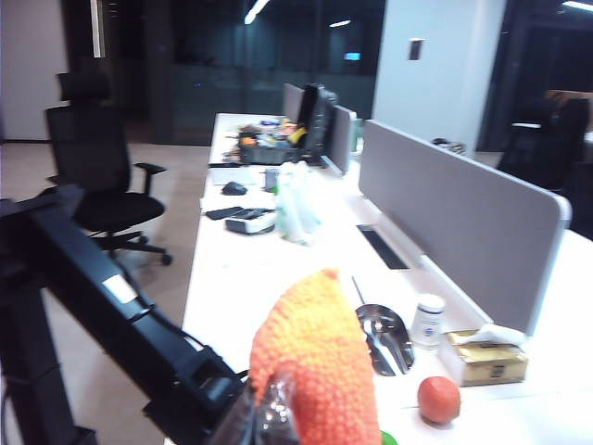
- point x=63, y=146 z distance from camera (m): 2.41
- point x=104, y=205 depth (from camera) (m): 2.55
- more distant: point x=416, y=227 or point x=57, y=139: point x=57, y=139
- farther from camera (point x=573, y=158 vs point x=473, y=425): point x=573, y=158
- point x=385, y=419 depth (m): 0.72
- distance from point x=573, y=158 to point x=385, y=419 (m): 3.10
